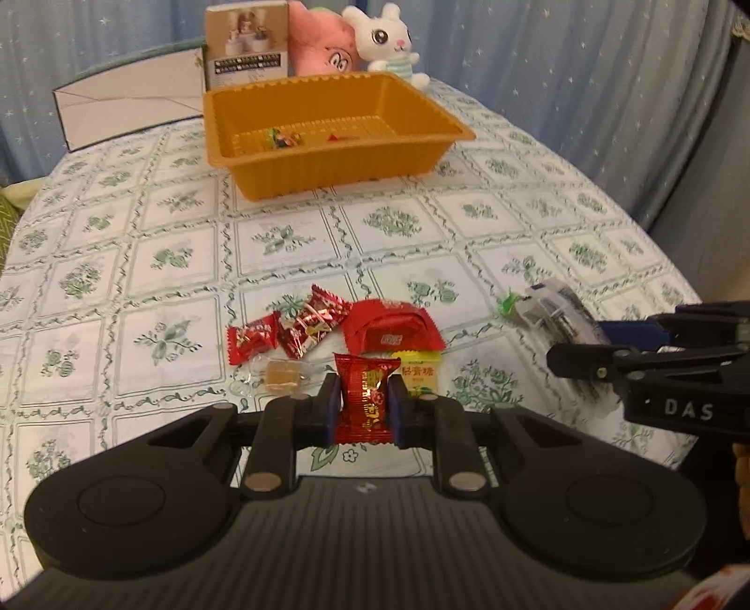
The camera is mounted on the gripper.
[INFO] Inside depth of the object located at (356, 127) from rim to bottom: 6.3 cm
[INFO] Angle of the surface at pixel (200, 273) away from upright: 90 deg
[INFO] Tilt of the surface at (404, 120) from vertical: 14 deg
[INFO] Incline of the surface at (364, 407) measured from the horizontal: 12 deg
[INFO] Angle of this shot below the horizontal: 51 deg
